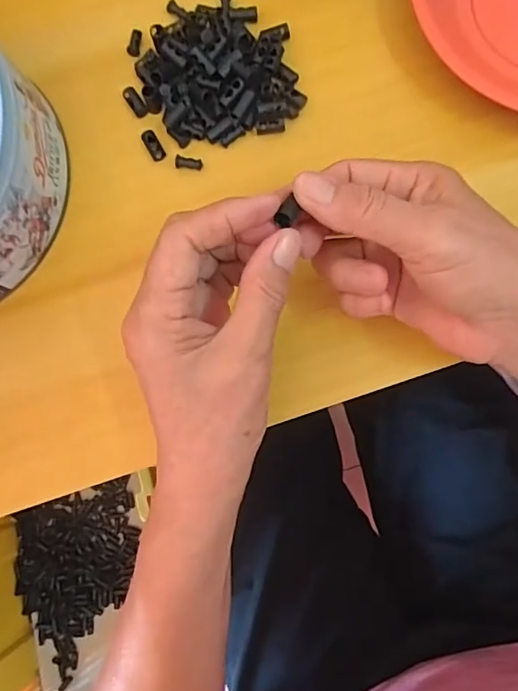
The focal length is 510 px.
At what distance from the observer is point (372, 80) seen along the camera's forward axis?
0.33m

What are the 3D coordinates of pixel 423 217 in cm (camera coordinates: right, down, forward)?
(6.9, -5.4, 21.4)

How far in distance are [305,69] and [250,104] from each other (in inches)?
1.83

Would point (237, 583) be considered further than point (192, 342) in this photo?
Yes

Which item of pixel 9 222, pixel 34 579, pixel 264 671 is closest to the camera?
pixel 9 222

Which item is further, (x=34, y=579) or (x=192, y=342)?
(x=34, y=579)

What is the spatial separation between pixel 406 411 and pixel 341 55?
0.27 m

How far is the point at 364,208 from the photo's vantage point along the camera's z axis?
0.721 feet

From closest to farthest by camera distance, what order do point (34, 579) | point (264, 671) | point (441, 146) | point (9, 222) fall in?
1. point (9, 222)
2. point (441, 146)
3. point (264, 671)
4. point (34, 579)

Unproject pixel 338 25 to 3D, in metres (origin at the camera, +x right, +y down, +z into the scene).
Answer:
(0.051, -0.208, 0.332)

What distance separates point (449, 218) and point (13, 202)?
22.0 cm

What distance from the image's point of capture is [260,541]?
16.15 inches

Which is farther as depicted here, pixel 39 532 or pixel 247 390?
pixel 39 532

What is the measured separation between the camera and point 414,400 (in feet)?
1.35

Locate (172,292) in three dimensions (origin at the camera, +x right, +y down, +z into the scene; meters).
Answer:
(-0.036, -0.022, 0.211)

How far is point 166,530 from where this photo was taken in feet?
0.77

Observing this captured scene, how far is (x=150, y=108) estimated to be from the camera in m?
0.32

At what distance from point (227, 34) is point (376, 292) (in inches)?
7.92

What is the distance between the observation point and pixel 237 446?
0.23m

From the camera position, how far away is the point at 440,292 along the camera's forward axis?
225 millimetres

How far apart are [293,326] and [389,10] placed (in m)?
0.22

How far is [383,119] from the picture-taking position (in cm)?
32.3

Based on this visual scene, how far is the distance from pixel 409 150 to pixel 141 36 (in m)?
0.19
